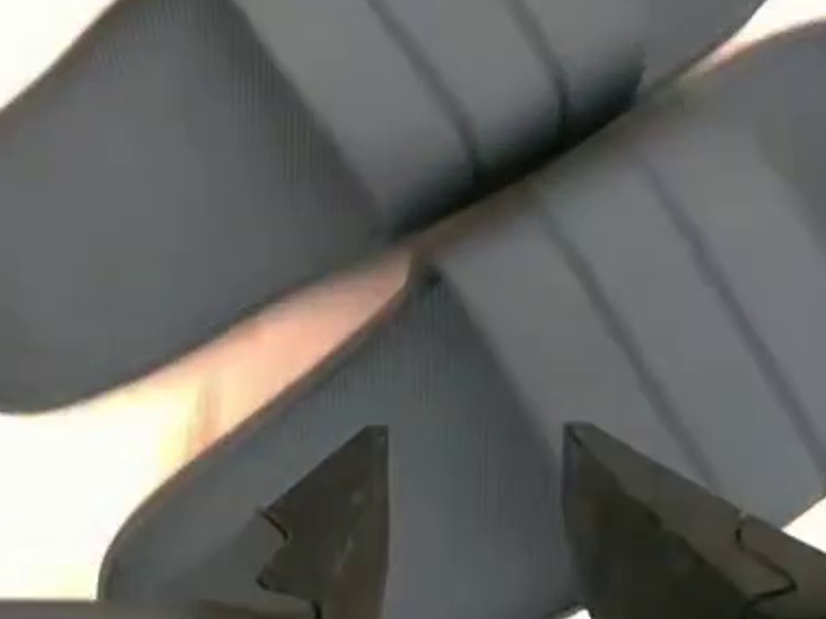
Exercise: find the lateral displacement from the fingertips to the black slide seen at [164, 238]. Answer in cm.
left 7.2
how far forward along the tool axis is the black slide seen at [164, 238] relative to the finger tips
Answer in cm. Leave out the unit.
7.8
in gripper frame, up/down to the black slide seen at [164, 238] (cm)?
up 1.6
